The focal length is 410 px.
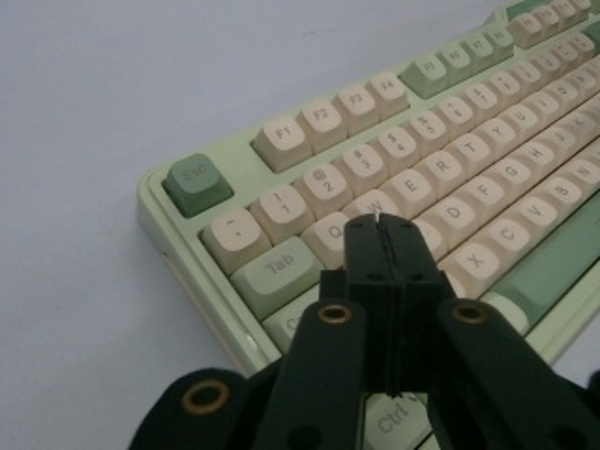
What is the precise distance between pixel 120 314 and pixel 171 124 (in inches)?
4.15

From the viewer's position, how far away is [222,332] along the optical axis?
5.43 inches

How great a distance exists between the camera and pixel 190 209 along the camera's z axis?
0.481 ft

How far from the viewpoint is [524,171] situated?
6.41 inches

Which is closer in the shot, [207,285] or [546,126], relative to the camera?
[207,285]

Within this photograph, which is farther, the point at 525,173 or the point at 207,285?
the point at 525,173

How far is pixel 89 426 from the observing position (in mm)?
134

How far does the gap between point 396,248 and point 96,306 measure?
0.410 feet

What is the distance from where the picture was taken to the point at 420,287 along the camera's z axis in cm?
7.2

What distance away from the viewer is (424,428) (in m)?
0.108

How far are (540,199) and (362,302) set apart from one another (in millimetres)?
121

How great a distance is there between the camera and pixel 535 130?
0.600ft

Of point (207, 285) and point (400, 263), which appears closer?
point (400, 263)

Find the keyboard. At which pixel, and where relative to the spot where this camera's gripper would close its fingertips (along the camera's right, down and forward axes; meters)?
(499, 160), offset (0.069, -0.036, 0.060)

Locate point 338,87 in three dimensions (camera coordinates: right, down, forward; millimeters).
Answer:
(23, -82, 242)

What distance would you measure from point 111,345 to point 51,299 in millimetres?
32

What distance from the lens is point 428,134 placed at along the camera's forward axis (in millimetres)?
169

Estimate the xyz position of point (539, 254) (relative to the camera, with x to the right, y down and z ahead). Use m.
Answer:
(0.087, 0.011, 0.141)
